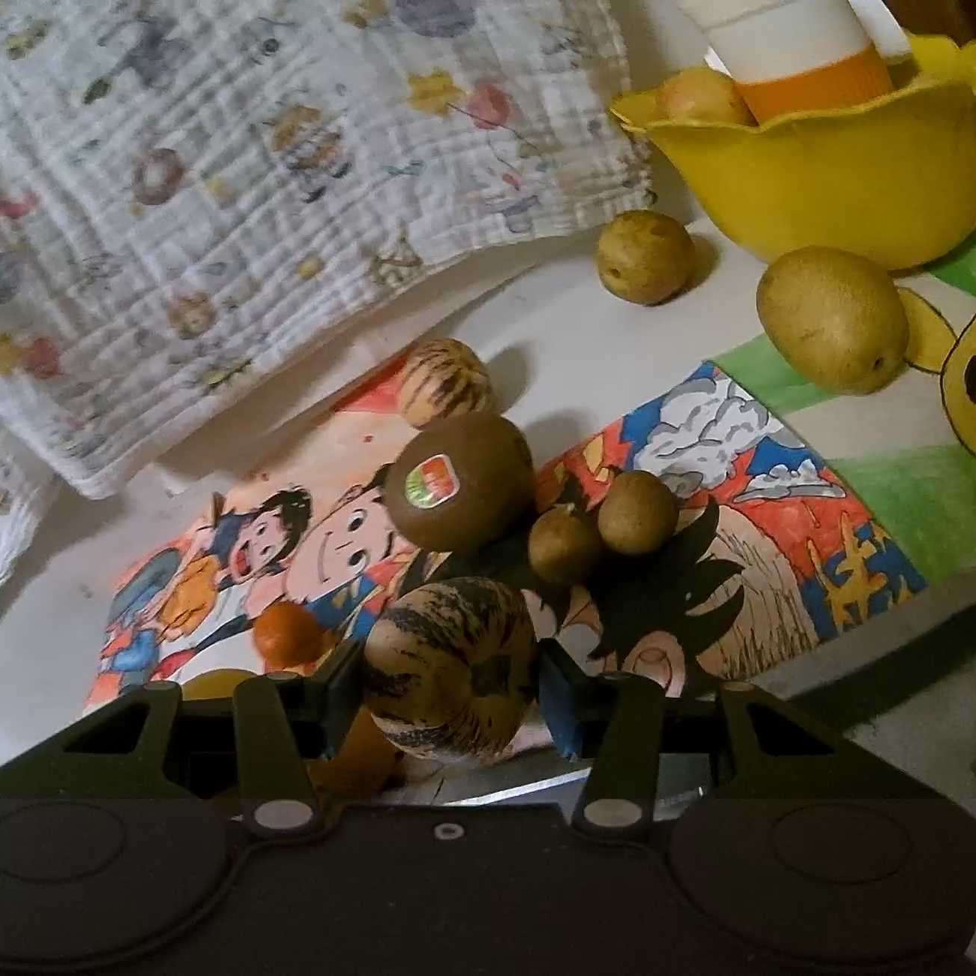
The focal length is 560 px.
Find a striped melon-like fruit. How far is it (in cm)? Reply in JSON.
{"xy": [449, 655], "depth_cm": 12.3}
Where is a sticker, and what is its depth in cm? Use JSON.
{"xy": [432, 483], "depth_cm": 21.4}
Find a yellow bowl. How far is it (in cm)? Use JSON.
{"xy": [862, 201], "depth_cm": 15.0}
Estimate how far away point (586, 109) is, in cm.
24.4
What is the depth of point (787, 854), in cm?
4.3
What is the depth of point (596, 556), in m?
0.189
